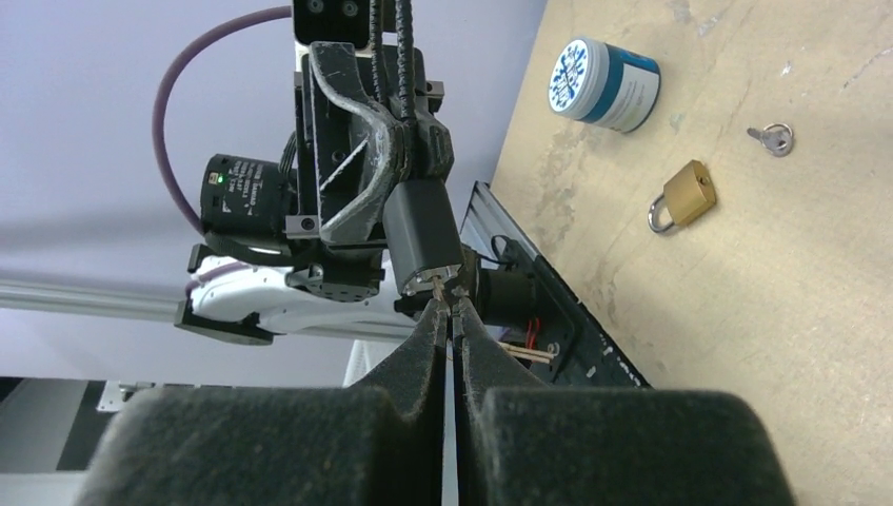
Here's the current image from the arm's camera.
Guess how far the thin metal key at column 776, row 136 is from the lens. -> The thin metal key at column 776, row 136 lies at roughly 27.0 centimeters from the camera.
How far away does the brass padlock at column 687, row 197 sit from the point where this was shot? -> The brass padlock at column 687, row 197 sits 31.6 centimeters from the camera.
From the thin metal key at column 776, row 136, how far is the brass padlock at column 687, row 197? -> Measured in 3D, the distance from the thin metal key at column 776, row 136 to the brass padlock at column 687, row 197 is 6.3 centimeters.
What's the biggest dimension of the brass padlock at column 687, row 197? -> The actual length of the brass padlock at column 687, row 197 is close to 5.7 centimeters.
